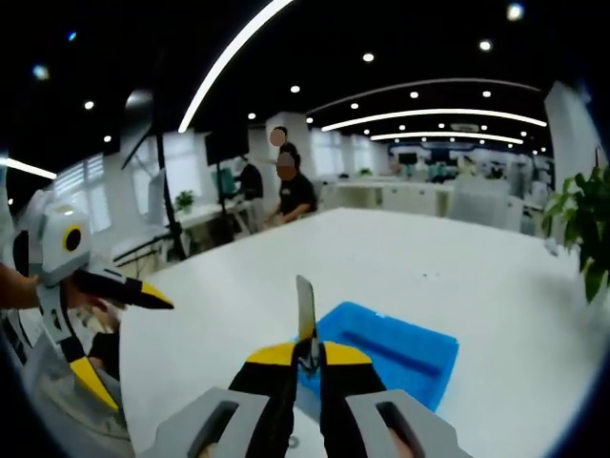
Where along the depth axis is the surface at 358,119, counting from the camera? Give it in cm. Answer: 398.9 centimeters.
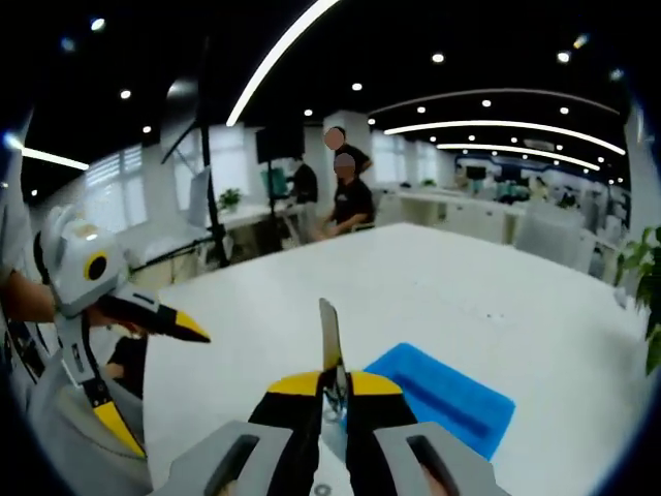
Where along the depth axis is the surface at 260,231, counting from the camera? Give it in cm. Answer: 278.8 centimeters.
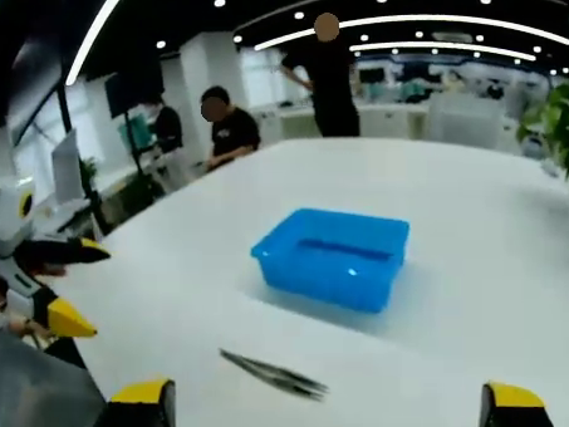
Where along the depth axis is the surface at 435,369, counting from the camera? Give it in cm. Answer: 17.6 centimeters.
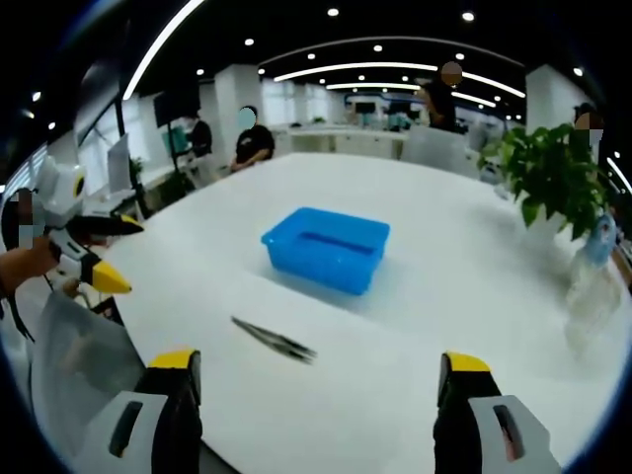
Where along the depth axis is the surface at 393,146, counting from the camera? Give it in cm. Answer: 219.9 centimeters.
